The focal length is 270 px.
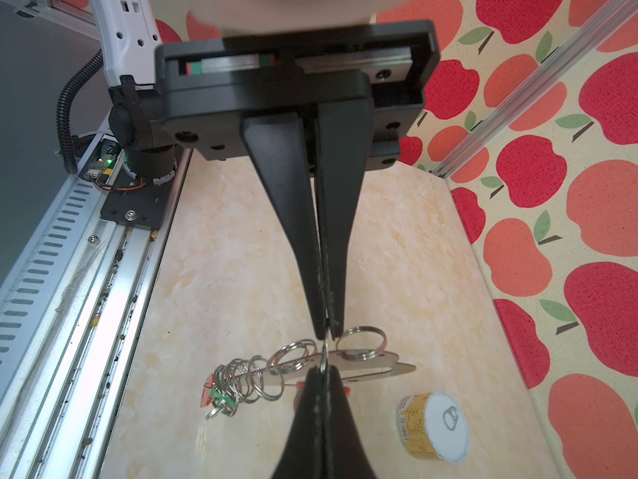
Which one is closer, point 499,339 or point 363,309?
point 363,309

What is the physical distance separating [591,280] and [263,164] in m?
0.714

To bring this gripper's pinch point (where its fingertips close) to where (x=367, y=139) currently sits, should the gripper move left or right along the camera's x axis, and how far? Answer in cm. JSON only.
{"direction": "right", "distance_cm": 1.7}

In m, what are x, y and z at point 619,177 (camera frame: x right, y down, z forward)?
(0.583, -0.113, 0.509)

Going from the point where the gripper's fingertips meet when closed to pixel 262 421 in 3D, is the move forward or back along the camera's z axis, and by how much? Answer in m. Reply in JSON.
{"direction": "forward", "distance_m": 0.238}

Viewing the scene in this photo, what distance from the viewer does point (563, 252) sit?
57.1cm

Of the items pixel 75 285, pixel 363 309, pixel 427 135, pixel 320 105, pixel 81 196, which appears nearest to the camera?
pixel 320 105

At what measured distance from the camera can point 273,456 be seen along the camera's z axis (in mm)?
323

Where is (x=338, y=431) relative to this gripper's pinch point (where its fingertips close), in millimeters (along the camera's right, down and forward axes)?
(5, -3, -30)

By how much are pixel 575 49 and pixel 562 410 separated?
726 millimetres

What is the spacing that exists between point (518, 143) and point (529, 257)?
0.283m

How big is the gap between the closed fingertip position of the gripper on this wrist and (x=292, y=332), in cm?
31.7

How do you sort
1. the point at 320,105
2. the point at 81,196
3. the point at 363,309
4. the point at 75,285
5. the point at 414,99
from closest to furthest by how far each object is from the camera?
1. the point at 320,105
2. the point at 414,99
3. the point at 75,285
4. the point at 81,196
5. the point at 363,309

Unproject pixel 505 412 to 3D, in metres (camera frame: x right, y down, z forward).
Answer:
(0.346, 0.299, 0.507)

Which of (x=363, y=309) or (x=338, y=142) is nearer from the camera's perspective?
(x=338, y=142)

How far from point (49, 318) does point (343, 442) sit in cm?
37.3

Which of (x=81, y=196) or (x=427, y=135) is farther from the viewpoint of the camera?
(x=427, y=135)

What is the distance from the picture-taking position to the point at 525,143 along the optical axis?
67.1 cm

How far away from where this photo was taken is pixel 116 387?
0.956ft

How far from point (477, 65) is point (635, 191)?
15.54 inches

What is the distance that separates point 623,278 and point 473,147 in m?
0.455

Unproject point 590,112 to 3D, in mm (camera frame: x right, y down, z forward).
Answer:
(586, -256, 561)

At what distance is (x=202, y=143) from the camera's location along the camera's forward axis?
10.4 centimetres

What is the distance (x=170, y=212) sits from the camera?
15.90 inches

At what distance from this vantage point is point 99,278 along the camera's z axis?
1.076 feet

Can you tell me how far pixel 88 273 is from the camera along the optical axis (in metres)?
0.325

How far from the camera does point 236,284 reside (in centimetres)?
39.8
